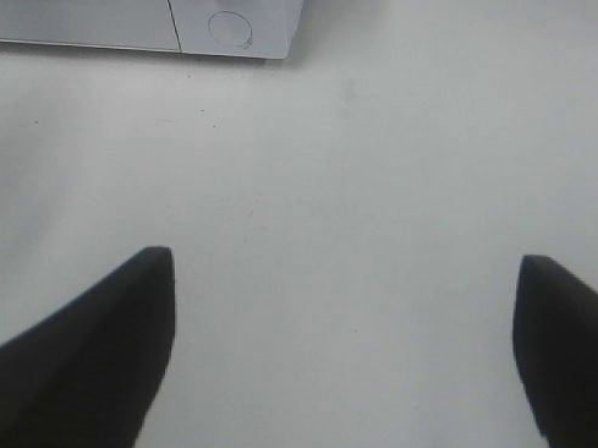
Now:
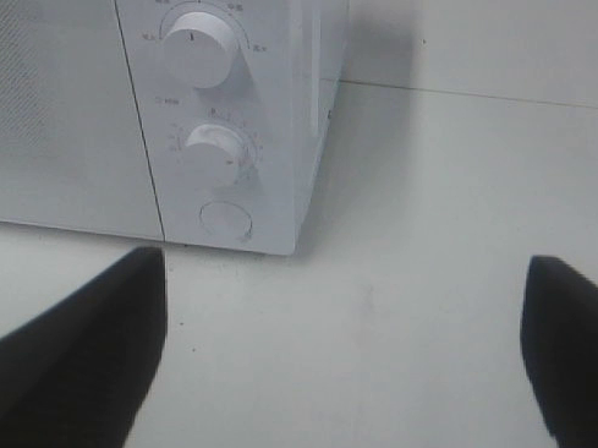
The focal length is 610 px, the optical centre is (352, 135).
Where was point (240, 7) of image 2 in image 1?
out of view
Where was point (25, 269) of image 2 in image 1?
[69, 81]
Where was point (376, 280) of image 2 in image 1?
[355, 79]
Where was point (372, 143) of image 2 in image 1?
out of view
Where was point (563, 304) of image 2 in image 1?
on the gripper
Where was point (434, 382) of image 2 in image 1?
[402, 141]
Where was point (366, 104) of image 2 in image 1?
out of view
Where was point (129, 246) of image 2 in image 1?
[151, 62]
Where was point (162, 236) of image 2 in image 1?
[178, 49]
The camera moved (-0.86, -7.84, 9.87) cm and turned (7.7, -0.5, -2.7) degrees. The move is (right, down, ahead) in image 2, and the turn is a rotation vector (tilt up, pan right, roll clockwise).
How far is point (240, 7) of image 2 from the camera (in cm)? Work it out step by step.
Same point in image 1: out of view, so can't triangulate
Depth: about 30.8 cm
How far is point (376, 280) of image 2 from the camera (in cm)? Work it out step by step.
Same point in image 1: (355, 79)
Lens distortion: small
Corrected for the turn = (355, 79) rotated by (-7.7, 0.5, 2.7) degrees = (361, 161)
Parallax in y = 161 - 280 = -119 px
Pixels from centre = 161 - 135 = 26 px
Depth = (focal length * move down - pixels from centre * move ahead) / parallax = (610 * (-7.84) - 26 * 9.87) / (-119) = (-4782.4 - 256.62) / (-119) = -5039.02 / (-119) = 42.3 cm
